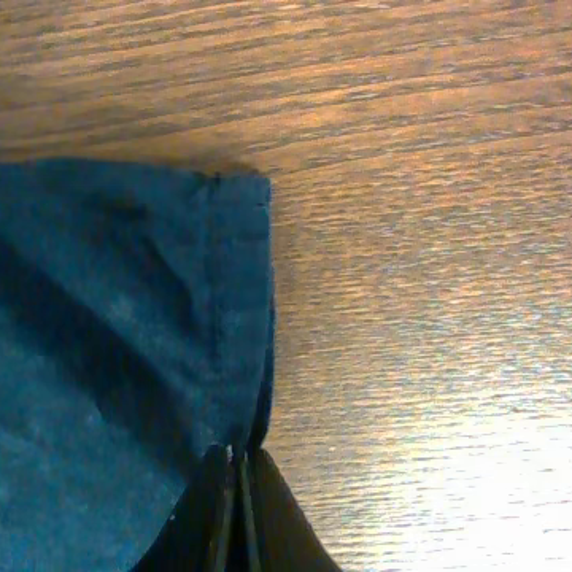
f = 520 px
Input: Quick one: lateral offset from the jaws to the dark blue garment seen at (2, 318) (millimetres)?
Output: 58 millimetres to the left.
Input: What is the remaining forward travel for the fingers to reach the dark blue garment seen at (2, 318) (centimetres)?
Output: 4 centimetres.
